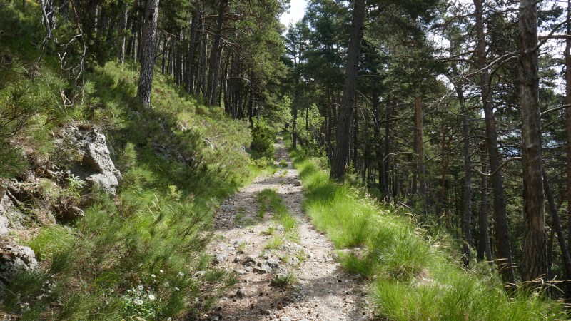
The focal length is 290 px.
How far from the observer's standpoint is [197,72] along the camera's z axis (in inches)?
974

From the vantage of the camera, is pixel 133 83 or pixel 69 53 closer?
pixel 69 53

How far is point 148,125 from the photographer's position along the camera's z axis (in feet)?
26.6

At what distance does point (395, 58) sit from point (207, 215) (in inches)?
388

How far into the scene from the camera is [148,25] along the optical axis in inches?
361

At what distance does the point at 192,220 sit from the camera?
4449 millimetres

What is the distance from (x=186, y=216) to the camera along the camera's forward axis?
15.2 ft

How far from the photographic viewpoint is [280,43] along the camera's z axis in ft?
58.4

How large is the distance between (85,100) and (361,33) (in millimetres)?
8660

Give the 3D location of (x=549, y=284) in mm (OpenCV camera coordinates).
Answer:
(2439, 1149, 2711)

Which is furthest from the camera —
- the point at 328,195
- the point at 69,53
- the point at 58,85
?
the point at 328,195

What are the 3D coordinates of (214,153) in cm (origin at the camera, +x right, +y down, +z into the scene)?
(-273, -29, 1130)

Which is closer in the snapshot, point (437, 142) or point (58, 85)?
point (58, 85)

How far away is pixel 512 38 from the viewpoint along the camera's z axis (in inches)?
315

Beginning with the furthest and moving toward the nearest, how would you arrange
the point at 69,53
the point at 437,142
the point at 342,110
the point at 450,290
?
the point at 437,142
the point at 342,110
the point at 69,53
the point at 450,290

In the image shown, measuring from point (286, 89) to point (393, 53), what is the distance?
18418 millimetres

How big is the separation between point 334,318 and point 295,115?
30586 millimetres

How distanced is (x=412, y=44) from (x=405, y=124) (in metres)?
10.5

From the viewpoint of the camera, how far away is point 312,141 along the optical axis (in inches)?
1115

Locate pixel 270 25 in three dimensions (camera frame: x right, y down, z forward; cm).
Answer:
(-83, -766, 1664)

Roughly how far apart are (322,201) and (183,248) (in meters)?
4.73

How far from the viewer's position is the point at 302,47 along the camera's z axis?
36.2 m

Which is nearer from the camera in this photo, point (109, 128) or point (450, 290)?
point (450, 290)
